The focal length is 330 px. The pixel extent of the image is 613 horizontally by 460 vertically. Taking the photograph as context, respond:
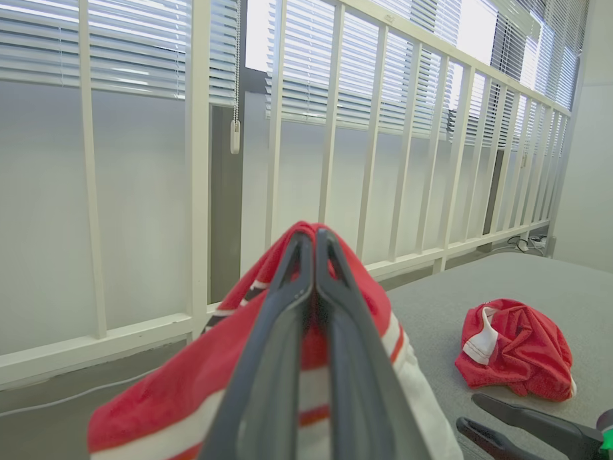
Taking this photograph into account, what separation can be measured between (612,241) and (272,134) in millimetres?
2412

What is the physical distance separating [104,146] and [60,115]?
10.5cm

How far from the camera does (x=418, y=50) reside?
1110mm

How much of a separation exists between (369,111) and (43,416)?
1177 millimetres

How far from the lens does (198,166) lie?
684 mm

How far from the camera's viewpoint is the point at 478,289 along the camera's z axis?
0.764 meters

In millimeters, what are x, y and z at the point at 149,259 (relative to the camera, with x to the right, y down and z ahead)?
(-434, 82, 894)

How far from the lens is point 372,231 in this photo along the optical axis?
4.196ft

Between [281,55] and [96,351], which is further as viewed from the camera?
[281,55]

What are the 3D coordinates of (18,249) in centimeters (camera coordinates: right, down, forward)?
(-64.3, 4.4, 69.8)

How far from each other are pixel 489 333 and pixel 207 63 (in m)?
0.690

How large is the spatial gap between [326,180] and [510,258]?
650 mm

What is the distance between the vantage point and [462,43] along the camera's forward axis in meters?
1.438

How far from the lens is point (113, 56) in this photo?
63.6 centimetres

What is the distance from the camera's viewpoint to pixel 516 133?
183.4 cm

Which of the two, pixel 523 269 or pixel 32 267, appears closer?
pixel 32 267

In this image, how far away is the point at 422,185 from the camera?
4.625 feet

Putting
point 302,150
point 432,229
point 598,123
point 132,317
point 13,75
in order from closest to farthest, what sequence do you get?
point 13,75 → point 132,317 → point 302,150 → point 432,229 → point 598,123

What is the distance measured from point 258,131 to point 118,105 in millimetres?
372

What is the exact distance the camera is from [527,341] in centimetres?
45.4

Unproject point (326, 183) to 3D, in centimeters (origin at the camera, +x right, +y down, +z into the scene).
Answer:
(5.9, -13.5, 94.3)

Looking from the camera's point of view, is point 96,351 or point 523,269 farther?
point 523,269

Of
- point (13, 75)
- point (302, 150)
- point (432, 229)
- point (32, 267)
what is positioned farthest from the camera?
point (432, 229)
